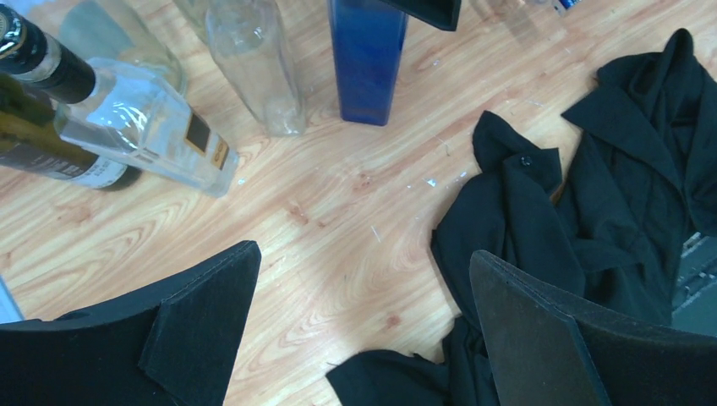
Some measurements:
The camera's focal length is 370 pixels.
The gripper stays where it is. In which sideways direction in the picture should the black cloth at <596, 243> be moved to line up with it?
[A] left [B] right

[A]

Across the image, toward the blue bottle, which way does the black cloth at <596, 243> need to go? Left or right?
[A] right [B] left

[B]

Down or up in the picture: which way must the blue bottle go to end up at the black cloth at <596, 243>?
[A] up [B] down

[B]

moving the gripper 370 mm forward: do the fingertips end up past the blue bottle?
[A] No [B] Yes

[B]

